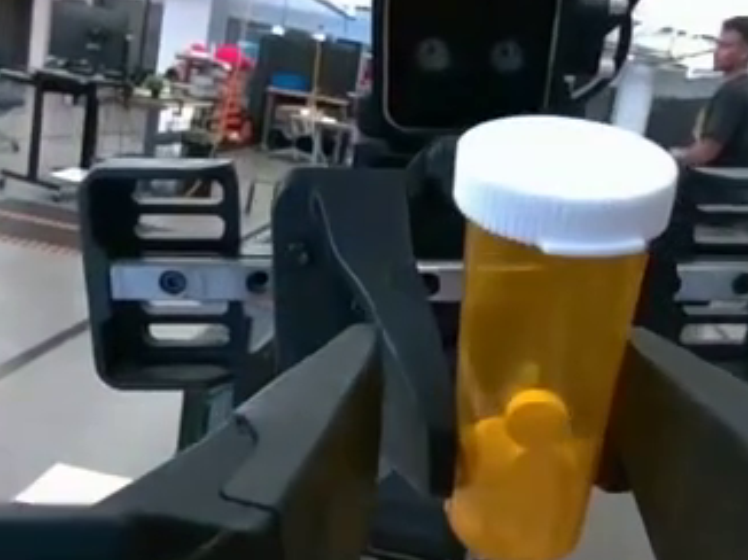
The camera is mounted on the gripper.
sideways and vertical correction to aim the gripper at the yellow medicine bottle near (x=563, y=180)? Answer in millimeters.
Right 3 millimetres, then up 33 millimetres

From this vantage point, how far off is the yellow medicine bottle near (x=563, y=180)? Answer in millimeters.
About 82 millimetres

